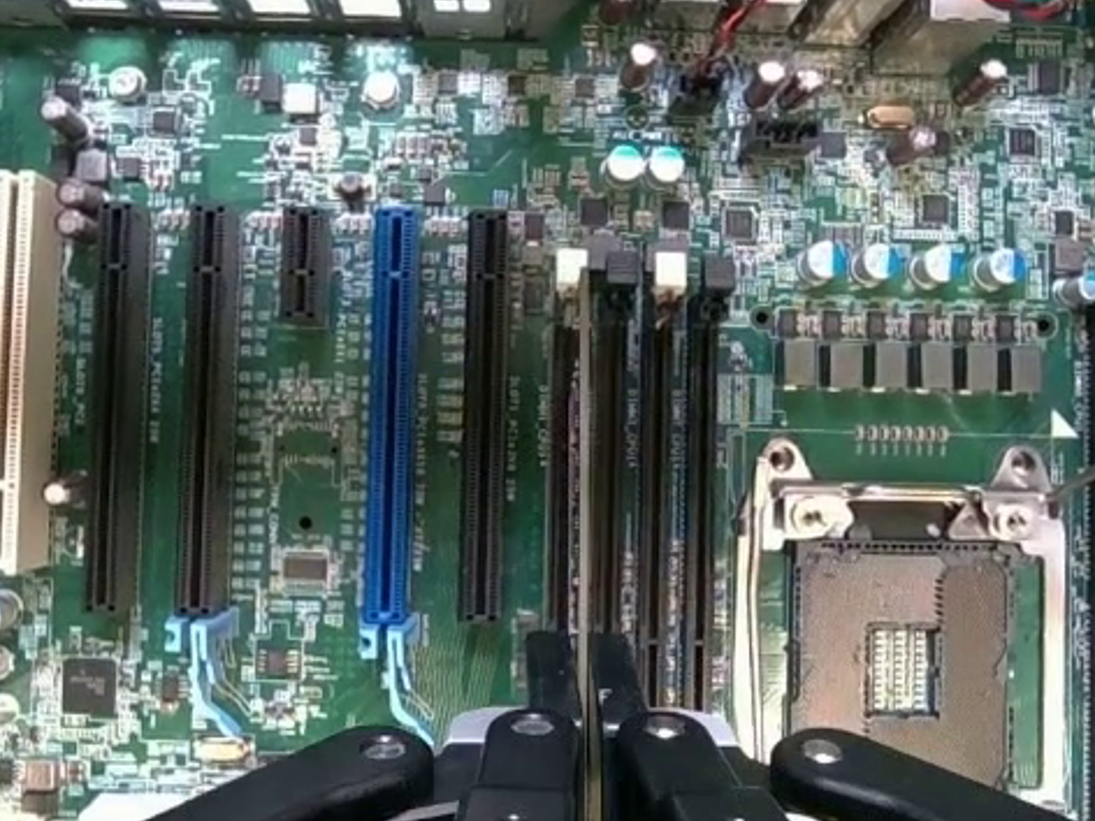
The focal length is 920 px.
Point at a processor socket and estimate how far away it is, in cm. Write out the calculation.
Location: (915, 636)
Endpoints: (735, 614), (1069, 627)
Apparent span = sqrt((1069 - 735)**2 + (627 - 614)**2) = 334 px
Actual span ~ 7.8 cm
Depth = focal length * actual span / apparent span = 920 * 7.8 / 334 = 21.5 cm
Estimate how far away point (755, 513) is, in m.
0.21
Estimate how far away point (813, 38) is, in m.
0.21
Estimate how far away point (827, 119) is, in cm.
21.2
